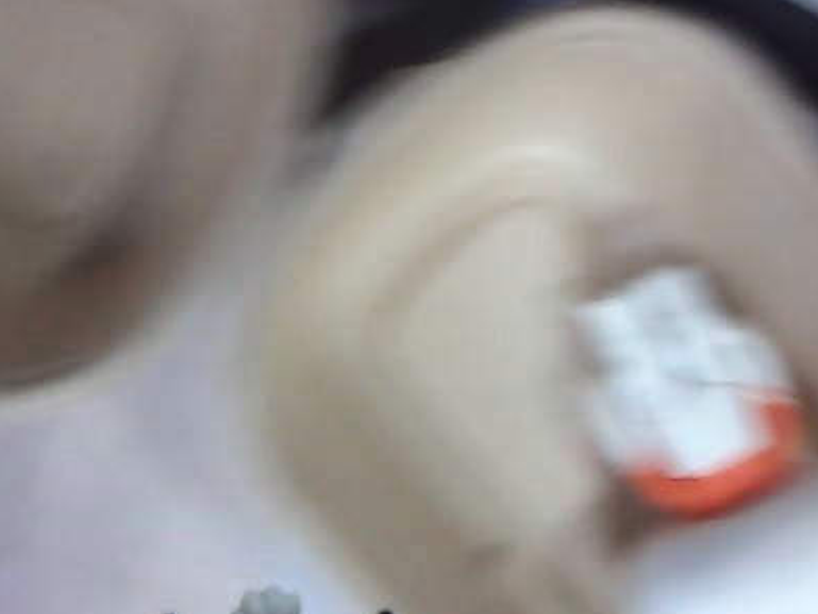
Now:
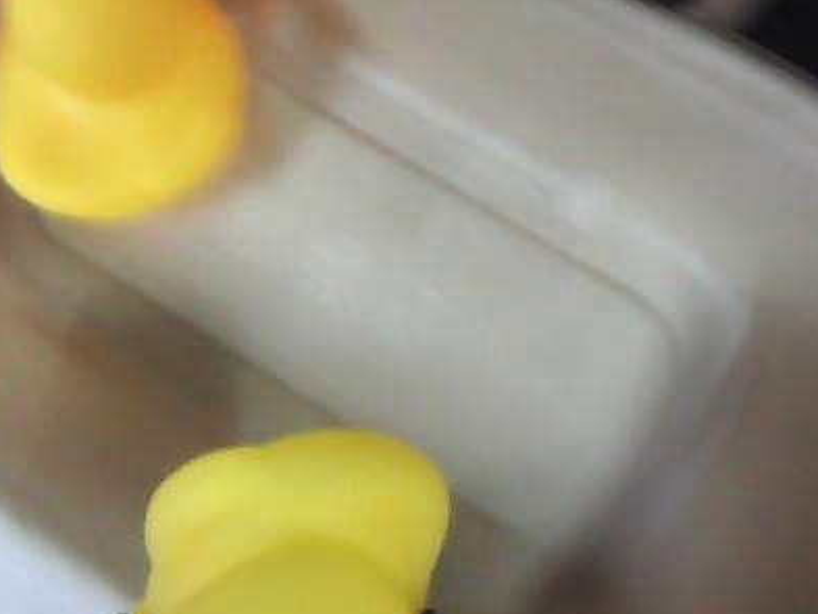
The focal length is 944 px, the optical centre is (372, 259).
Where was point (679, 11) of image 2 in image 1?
out of view
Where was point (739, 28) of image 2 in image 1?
out of view
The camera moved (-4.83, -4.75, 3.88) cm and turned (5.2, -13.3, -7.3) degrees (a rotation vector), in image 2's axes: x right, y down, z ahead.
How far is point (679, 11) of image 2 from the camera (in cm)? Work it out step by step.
Same point in image 1: out of view, so can't triangulate
Depth ≈ 13.0 cm
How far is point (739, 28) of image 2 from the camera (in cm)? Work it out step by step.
Same point in image 1: out of view, so can't triangulate
Depth ≈ 12.9 cm
